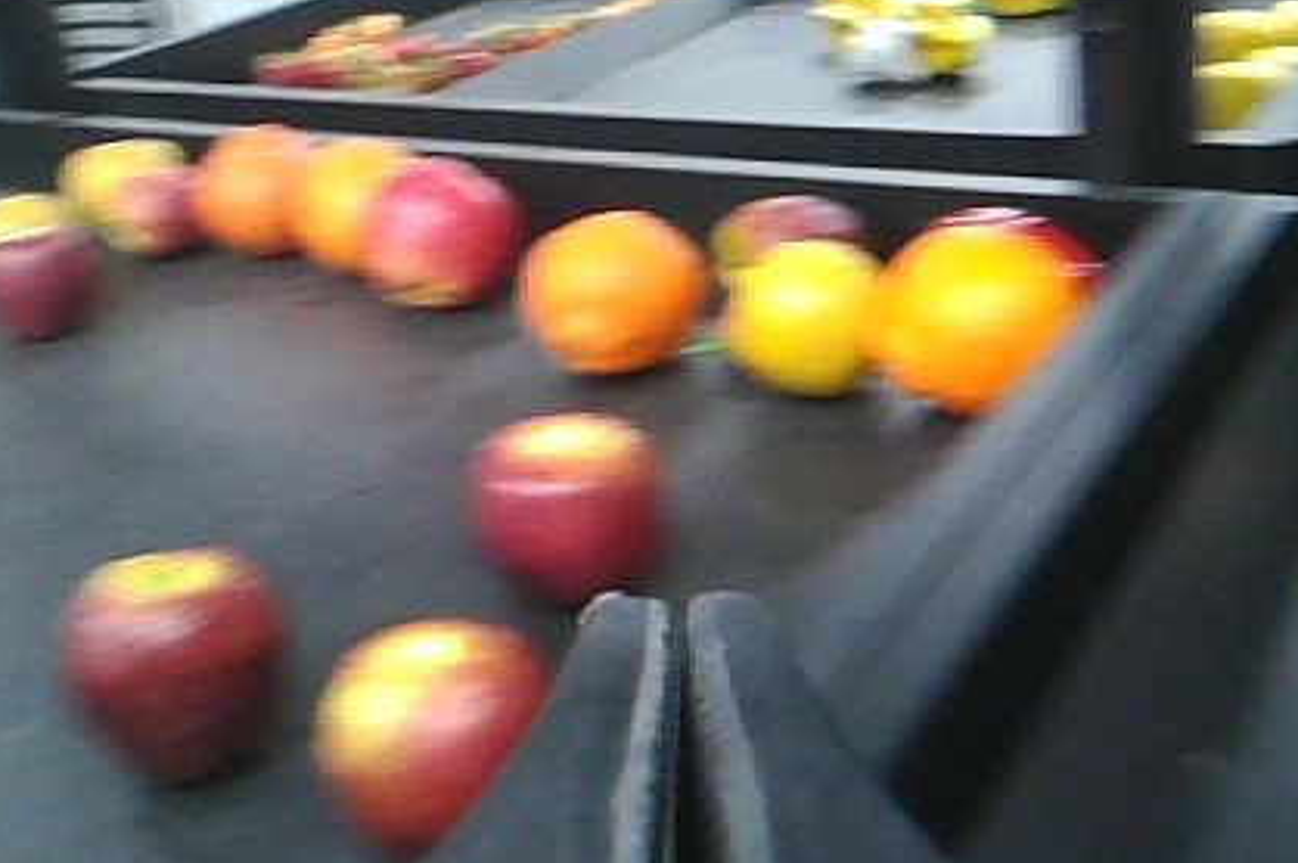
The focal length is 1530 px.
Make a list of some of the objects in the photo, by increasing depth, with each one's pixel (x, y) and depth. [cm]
red apple: [414, 721], 47.5 cm
red apple: [175, 656], 54.0 cm
red apple: [572, 504], 62.6 cm
orange fruit: [964, 311], 75.1 cm
yellow fruit: [796, 321], 79.3 cm
orange fruit: [603, 293], 84.8 cm
red apple: [1079, 256], 85.8 cm
red apple: [743, 234], 90.9 cm
red apple: [439, 231], 98.3 cm
orange fruit: [336, 181], 107.0 cm
orange fruit: [243, 187], 113.0 cm
yellow fruit: [1228, 91], 113.9 cm
red apple: [150, 212], 116.7 cm

